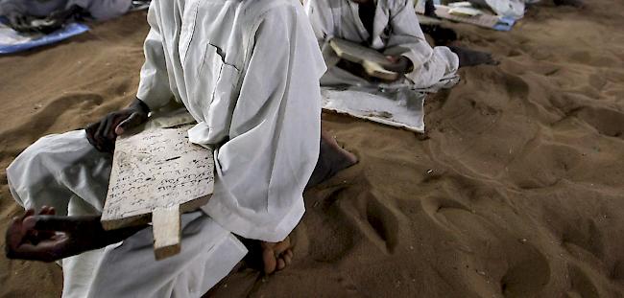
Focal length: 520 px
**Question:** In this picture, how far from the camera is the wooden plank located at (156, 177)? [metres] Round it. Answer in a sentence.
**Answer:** The estimated depth of the wooden plank located at (156, 177) from the camera is 1.10 metres.

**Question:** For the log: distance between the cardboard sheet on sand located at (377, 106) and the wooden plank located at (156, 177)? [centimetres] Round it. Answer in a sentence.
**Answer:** Going straight from the cardboard sheet on sand located at (377, 106) to the wooden plank located at (156, 177) covers 109 centimetres.

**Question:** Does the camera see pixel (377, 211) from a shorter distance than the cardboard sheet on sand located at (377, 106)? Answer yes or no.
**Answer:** Yes.

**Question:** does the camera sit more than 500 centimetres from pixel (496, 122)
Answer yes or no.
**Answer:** No.

